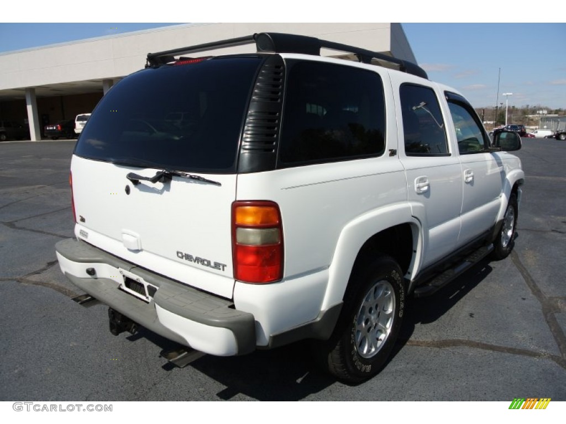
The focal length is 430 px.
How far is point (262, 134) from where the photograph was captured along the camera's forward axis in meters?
2.15

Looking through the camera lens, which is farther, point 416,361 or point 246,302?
point 416,361

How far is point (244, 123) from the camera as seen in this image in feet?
7.15

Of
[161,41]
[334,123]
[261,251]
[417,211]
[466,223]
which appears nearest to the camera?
[261,251]

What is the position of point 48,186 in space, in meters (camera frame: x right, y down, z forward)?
(-5.89, -0.65, 10.84)

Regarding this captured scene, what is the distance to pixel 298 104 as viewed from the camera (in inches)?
92.4

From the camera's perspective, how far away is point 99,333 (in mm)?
3510

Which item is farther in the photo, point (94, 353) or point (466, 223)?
point (466, 223)

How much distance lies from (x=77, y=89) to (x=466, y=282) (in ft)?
133

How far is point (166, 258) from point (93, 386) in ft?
3.53

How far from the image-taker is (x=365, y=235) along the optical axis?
101 inches

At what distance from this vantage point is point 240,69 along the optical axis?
2.38 m

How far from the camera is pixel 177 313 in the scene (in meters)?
2.19

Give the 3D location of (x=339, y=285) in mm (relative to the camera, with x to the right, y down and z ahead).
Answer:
(321, 419, 2443)

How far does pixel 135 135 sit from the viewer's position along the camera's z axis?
279 centimetres

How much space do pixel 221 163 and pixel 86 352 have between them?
6.67 feet

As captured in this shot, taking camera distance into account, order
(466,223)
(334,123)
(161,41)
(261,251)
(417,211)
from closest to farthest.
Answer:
(261,251), (334,123), (417,211), (466,223), (161,41)

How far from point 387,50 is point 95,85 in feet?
79.4

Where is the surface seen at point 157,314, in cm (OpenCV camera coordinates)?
(-70, 57, 240)

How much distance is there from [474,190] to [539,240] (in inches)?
119

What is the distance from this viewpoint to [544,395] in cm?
274

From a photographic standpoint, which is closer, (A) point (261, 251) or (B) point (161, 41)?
(A) point (261, 251)

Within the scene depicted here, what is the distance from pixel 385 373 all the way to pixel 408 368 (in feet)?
0.58
